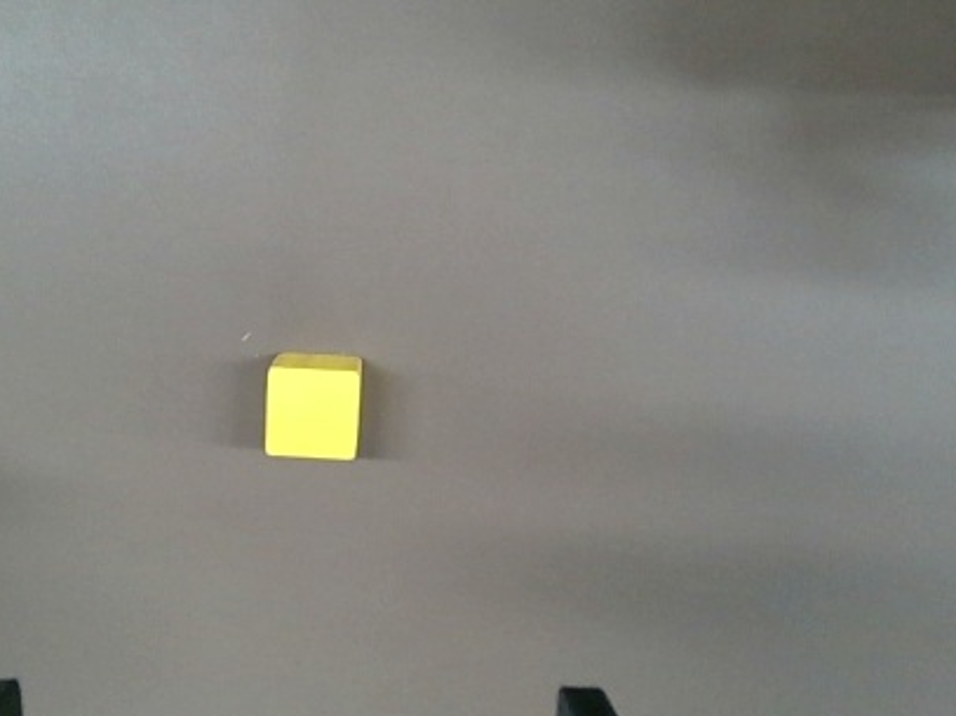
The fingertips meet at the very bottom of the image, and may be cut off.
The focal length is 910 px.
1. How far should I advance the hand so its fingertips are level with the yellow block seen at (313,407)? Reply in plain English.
Counting only the direction the gripper points, the yellow block seen at (313,407) is ahead of the jaw tips by 326 mm.
